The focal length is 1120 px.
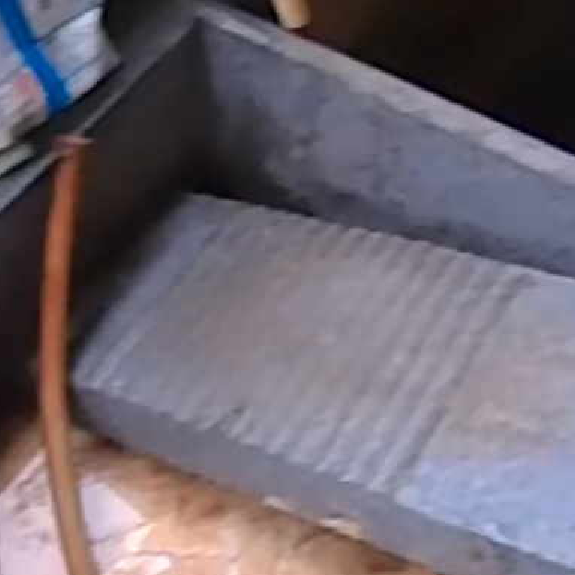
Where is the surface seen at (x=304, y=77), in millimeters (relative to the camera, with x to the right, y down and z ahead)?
(14, -174, 918)

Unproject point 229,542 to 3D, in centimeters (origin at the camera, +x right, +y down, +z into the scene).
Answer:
(-4.2, 18.6, 82.3)

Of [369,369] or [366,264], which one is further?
[366,264]

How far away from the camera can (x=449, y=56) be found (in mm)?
2137

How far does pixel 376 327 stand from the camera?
80.6 centimetres

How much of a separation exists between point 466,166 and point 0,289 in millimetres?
375

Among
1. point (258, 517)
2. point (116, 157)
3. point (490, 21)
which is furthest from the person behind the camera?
point (490, 21)

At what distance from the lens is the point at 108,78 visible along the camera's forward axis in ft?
2.828

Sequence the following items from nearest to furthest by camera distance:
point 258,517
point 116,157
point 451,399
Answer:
point 451,399 < point 258,517 < point 116,157

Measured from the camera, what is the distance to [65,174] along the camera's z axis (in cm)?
81.0

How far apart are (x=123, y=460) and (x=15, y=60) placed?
1.026 feet

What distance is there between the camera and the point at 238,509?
83.5cm

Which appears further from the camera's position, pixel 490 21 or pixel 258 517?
pixel 490 21

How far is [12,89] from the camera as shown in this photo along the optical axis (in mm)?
779

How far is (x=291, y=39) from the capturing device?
917mm

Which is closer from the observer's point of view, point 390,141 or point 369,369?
point 369,369

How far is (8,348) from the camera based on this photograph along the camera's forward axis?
33.69 inches

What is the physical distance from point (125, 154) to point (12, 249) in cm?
14.5

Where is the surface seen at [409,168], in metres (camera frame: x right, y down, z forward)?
(0.100, -0.098, 0.916)

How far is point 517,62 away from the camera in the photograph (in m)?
2.149

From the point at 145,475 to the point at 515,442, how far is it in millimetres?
295

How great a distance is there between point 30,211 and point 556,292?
0.395m

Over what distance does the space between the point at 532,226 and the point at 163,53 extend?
33.1 centimetres
